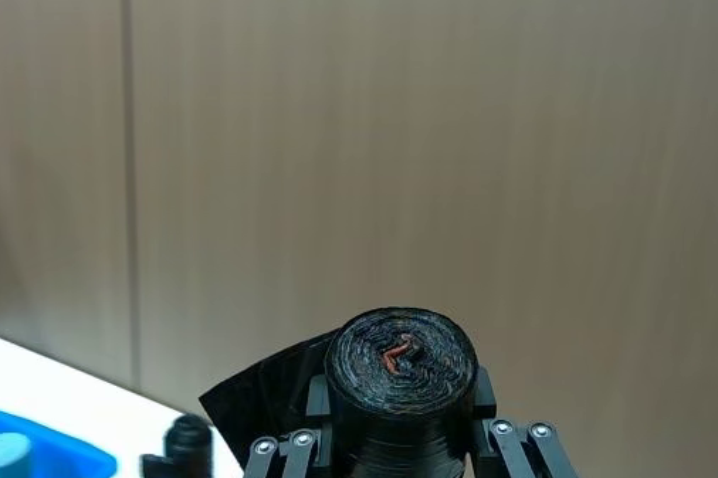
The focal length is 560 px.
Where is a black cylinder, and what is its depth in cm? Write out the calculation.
Position in the image: (399, 363)
Edge pixels: (332, 412), (472, 399)
Apparent span = √((472 − 332)² + (412 − 399)²) = 141 px
Real span ≈ 3.3 cm
Distance from the camera = focal length × real span ÷ apparent span = 560 × 3.3 ÷ 141 = 13.1 cm
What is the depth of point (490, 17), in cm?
45.0
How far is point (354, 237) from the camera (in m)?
0.544
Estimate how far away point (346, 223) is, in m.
0.544
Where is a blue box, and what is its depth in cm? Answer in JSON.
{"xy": [65, 460], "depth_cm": 50.8}
